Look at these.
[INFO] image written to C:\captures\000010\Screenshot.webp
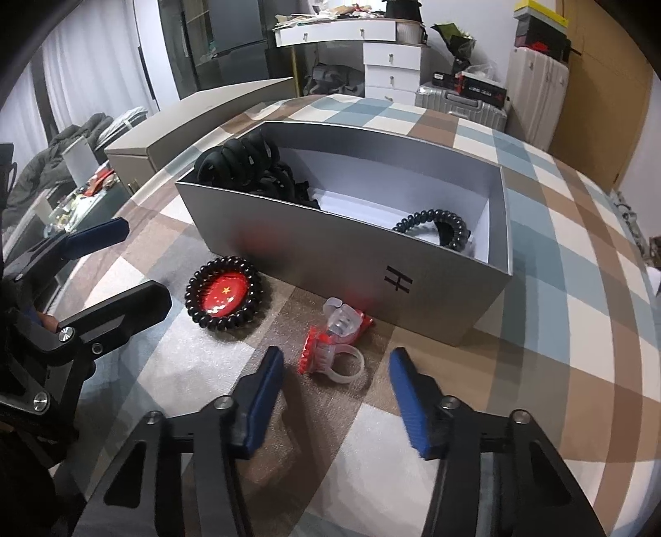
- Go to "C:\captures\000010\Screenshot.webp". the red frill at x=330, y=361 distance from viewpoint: 0.117m
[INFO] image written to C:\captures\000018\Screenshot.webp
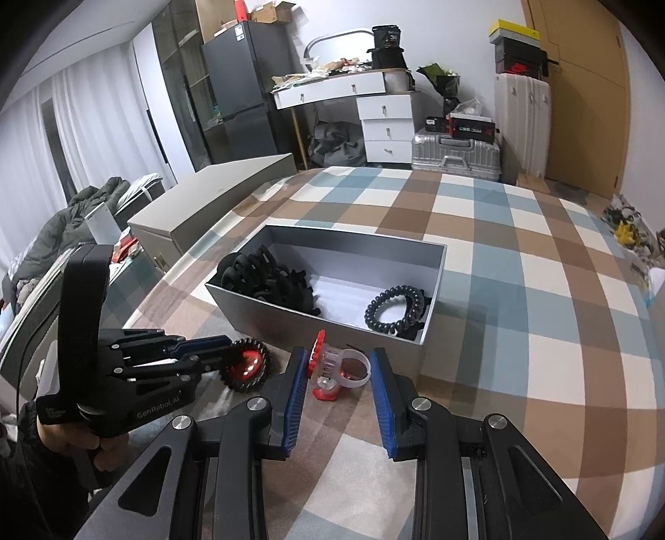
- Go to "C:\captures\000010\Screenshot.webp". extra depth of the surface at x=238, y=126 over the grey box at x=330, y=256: 0.225m
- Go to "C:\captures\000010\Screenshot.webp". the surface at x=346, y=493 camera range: 0.089m
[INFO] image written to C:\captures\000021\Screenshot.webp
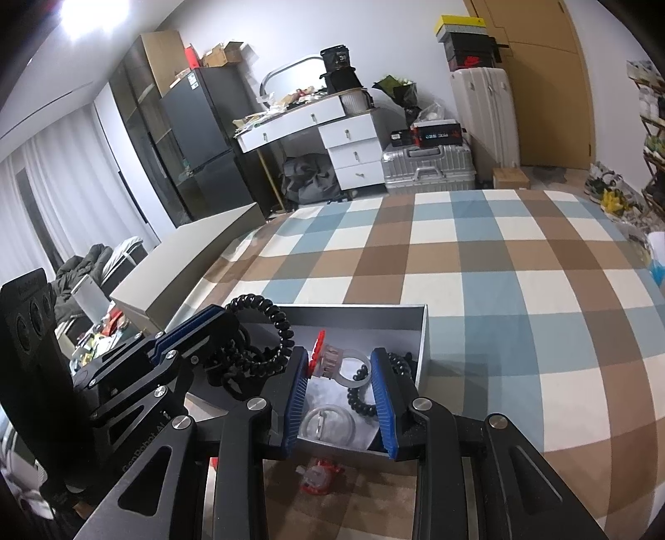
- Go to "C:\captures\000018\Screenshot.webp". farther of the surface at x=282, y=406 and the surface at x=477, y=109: the surface at x=477, y=109
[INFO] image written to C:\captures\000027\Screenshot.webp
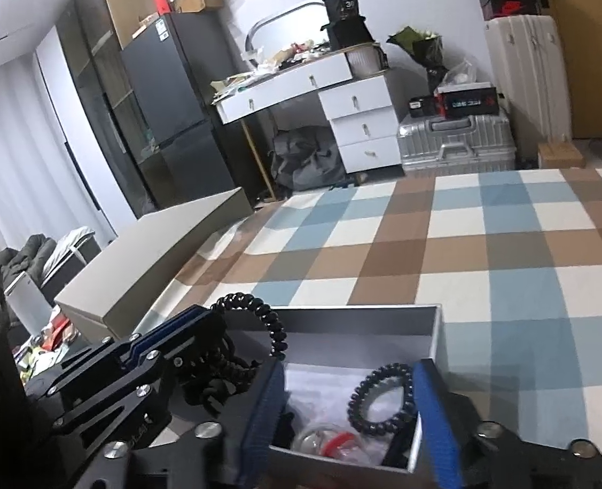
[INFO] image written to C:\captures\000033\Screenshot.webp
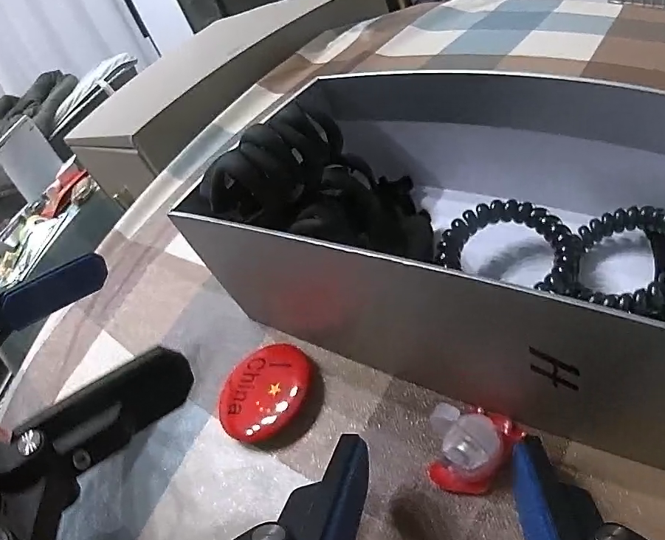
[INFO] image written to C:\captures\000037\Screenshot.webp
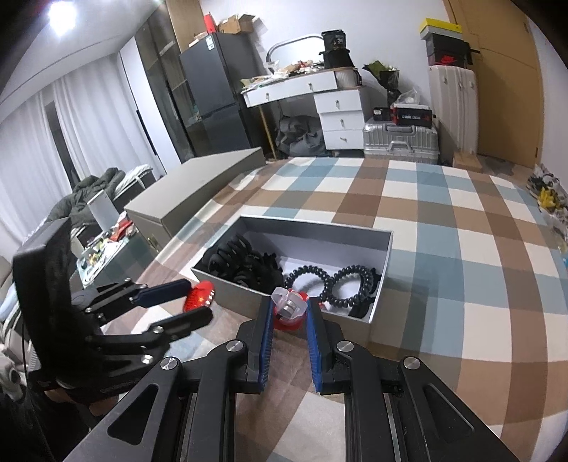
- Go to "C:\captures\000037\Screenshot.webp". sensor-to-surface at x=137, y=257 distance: 0.739m
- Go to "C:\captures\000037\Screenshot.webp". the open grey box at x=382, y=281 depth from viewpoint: 0.148m
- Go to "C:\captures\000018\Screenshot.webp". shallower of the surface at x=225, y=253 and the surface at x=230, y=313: the surface at x=230, y=313
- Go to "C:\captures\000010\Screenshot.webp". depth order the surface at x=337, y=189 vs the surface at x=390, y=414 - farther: the surface at x=337, y=189
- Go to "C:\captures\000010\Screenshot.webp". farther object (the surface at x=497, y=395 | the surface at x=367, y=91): the surface at x=367, y=91
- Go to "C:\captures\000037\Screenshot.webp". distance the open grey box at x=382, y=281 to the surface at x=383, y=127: 1.269m
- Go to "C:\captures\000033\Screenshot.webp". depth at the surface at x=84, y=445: 0.091m
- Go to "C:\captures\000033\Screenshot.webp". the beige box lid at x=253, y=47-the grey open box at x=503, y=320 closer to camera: the grey open box
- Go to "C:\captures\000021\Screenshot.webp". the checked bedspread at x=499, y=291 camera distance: 0.221m
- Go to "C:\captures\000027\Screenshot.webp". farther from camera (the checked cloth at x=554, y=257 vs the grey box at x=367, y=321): the checked cloth
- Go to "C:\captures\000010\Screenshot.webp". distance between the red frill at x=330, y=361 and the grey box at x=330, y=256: 0.049m
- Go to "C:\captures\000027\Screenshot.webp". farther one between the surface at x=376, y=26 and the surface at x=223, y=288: the surface at x=376, y=26
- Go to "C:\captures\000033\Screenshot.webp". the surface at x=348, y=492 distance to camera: 0.092m
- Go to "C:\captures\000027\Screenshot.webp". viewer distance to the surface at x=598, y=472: 0.036m
